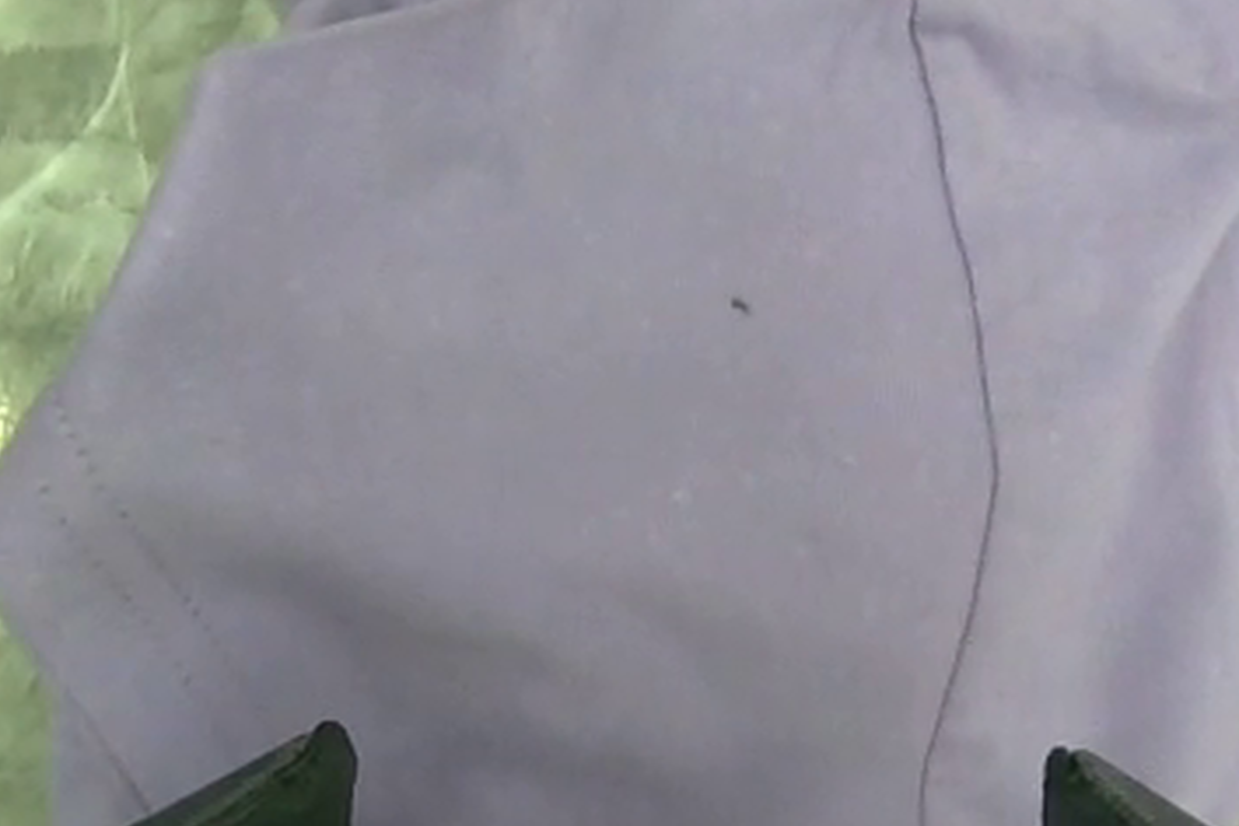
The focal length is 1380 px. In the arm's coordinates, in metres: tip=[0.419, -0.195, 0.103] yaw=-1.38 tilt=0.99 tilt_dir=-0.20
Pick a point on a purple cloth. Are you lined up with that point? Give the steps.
Purple cloth: pixel (663, 376)
Where the gripper would land if it went straight down: (477, 726)
Gap right in the image ≈ 0.035 m
Gap up in the image ≈ 0.058 m
Image right, in the arm's axes = (cos(yaw), sin(yaw)) = (cos(-1.38), sin(-1.38)) = (0.190, -0.982)
Image up, in the arm's axes = (-sin(yaw), cos(yaw)) = (0.982, 0.190)
Move = gap right * image right + gap up * image up = 0.035 * (0.190, -0.982) + 0.058 * (0.982, 0.190) = (0.064, -0.023) m
New position = tip + move = (0.419, -0.195) + (0.064, -0.023) = (0.483, -0.218) m
Length of the move = sqrt(0.064^2 + (-0.023)^2) = 0.068 m
Lined up (within 0.02 m)? 0.068 >= 0.02, so no
